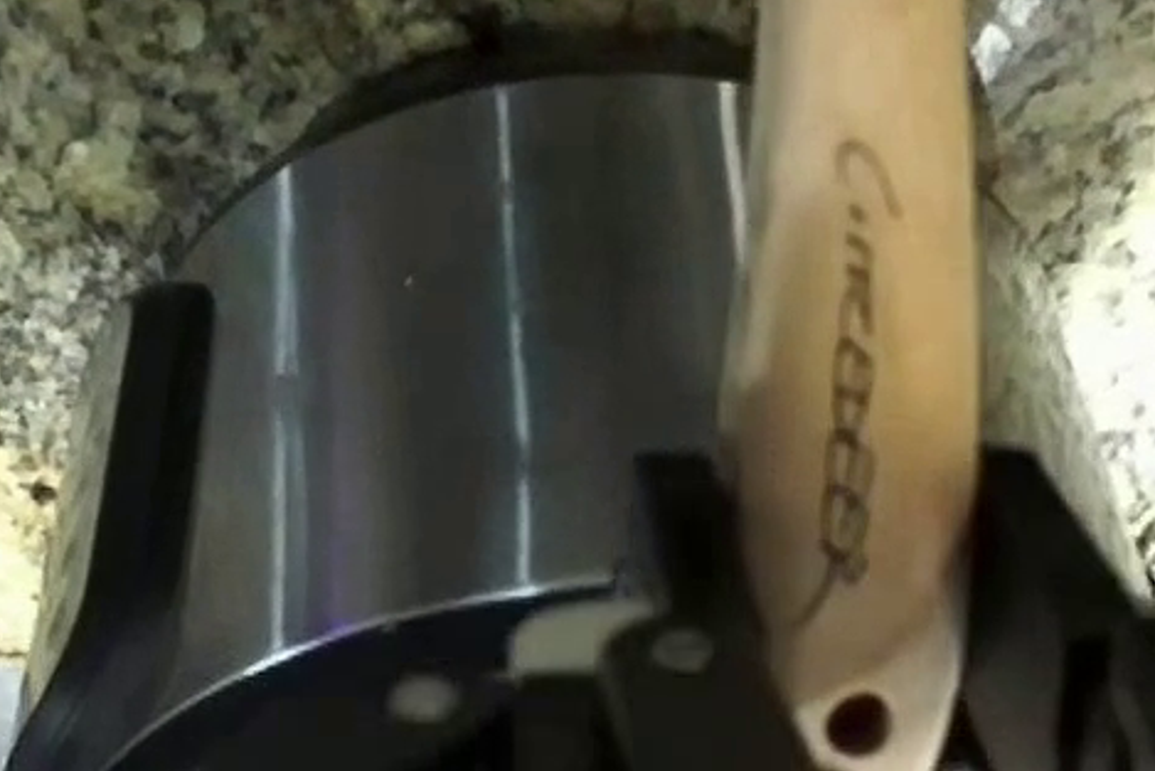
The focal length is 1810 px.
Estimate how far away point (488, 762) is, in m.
0.12
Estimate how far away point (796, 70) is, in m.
0.17
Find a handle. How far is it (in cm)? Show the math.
Position in the image: (860, 360)
Endpoints: (749, 179), (973, 179)
Apparent span = 973 − 749 = 224 px
Actual span ≈ 2.0 cm
Depth = focal length × actual span ÷ apparent span = 1810 × 2.0 ÷ 224 = 16.2 cm
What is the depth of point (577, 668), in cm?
13.4
